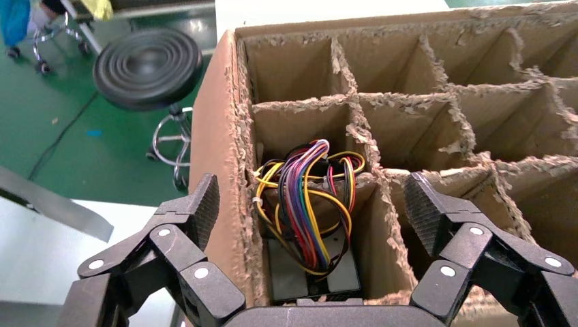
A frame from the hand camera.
Question: Any divided cardboard box in view? Return a boolean.
Answer: true

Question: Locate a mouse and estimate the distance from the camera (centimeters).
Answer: I don't see a mouse.

Question: Where along the depth axis is the black stool, counting from the camera in centimeters?
Answer: I'd estimate 90.3 cm.

